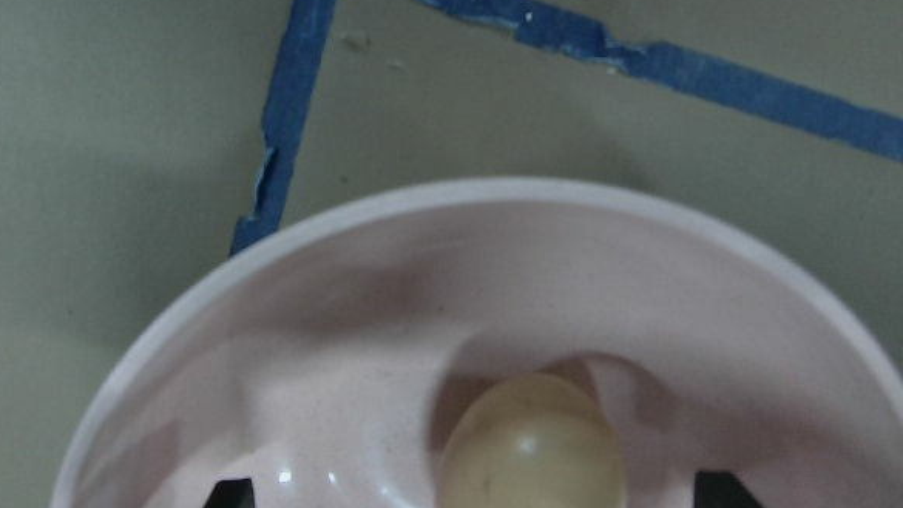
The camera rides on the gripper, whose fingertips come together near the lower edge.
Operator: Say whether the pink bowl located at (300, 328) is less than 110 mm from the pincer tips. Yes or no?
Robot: yes
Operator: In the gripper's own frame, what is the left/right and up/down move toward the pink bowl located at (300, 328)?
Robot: It's 3.8 cm left and 3.7 cm up.
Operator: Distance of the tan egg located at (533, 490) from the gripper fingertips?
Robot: 1.8 cm away.
